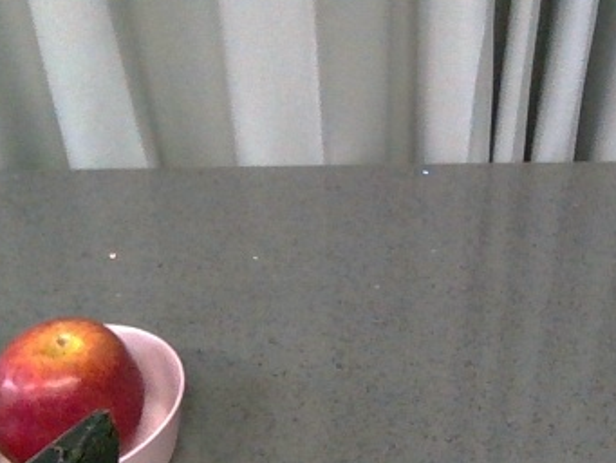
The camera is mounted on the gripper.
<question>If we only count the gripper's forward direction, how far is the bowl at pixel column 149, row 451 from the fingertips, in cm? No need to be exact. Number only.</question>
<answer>20</answer>
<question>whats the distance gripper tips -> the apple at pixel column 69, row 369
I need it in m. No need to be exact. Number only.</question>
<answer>0.30</answer>
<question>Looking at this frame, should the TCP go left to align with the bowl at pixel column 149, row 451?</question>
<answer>yes</answer>
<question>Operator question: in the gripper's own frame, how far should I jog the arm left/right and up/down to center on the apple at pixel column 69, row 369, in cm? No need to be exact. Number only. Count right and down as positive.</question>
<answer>[-15, 15]</answer>
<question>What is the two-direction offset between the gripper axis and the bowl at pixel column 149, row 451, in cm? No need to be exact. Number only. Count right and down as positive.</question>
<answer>[-12, 20]</answer>
